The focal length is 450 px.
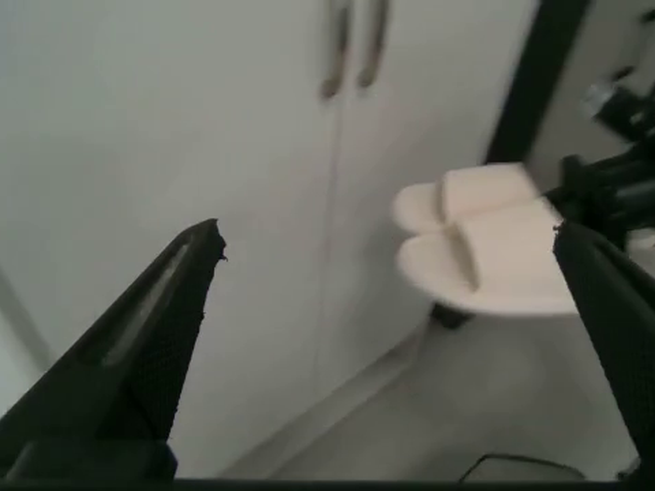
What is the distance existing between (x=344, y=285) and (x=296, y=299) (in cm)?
4.7

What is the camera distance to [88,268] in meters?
0.16

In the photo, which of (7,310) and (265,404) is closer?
(7,310)

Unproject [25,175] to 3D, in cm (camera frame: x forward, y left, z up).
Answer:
(13.4, 8.8, 2.0)

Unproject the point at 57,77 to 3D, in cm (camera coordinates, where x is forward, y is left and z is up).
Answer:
(12.8, 7.5, 4.7)

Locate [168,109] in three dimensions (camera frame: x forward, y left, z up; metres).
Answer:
(0.156, 0.054, 0.046)

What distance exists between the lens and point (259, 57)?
17.2 centimetres

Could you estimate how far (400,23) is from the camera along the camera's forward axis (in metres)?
0.22

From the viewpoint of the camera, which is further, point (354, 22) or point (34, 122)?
point (354, 22)

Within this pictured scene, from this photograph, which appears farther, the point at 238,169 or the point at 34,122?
the point at 238,169

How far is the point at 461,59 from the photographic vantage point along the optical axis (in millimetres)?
274

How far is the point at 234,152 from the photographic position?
7.30 inches

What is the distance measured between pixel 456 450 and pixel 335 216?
524 mm

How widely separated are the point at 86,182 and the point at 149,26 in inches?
2.07

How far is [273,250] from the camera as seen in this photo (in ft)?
0.78

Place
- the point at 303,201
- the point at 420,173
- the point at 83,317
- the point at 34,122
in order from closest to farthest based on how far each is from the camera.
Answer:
the point at 34,122 < the point at 83,317 < the point at 303,201 < the point at 420,173

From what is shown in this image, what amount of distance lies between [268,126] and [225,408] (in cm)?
18.6

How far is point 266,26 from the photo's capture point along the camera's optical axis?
6.58 inches

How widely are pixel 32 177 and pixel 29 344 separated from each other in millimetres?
63

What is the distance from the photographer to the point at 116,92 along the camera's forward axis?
0.14 m

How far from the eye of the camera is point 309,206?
0.24m

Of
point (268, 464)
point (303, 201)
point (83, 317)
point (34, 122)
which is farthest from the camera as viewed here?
point (268, 464)

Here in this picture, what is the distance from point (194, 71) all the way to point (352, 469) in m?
0.56
